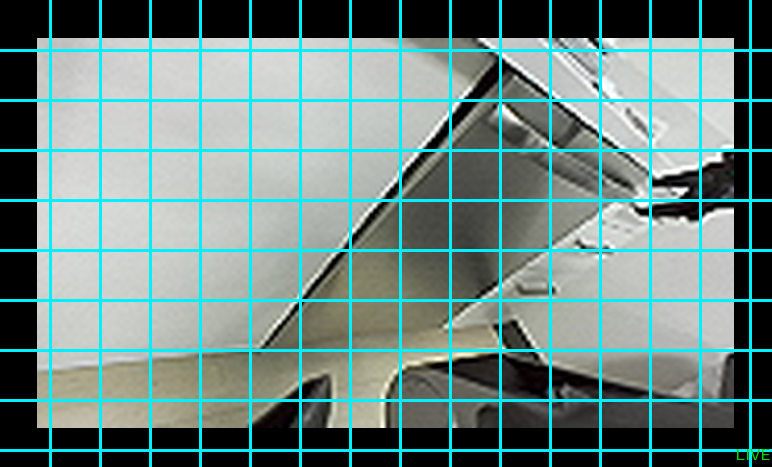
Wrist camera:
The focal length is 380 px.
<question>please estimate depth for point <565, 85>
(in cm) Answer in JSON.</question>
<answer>{"answer_cm": 47.9}</answer>
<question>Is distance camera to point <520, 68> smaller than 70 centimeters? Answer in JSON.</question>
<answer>{"answer": true}</answer>
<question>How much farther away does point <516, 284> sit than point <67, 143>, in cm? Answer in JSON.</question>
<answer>{"answer_cm": 83.7}</answer>
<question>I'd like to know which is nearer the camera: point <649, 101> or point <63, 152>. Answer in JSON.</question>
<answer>{"answer": "point <63, 152>"}</answer>
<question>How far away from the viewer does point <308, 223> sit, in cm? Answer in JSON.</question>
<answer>{"answer_cm": 54.8}</answer>
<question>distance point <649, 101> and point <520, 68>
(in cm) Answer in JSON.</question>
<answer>{"answer_cm": 115.3}</answer>
